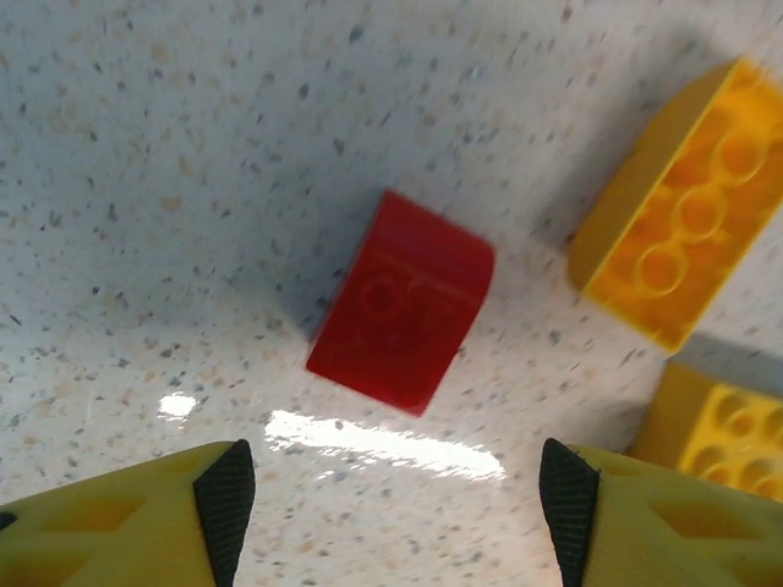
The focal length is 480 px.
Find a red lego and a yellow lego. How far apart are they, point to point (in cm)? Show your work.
Red lego: at (404, 312), depth ~ 11.1 cm
Yellow lego: at (686, 204), depth ~ 11.2 cm
Offset in the image plane ~ 7.2 cm
Depth offset = 11.2 - 11.1 = 0.1 cm
Straight-line distance = sqrt(offset in the image plane**2 + depth offset**2) = sqrt(7.2**2 + 0.1**2) = 7.2 cm
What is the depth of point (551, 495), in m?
0.088
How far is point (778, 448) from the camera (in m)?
0.130
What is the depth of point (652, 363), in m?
0.143
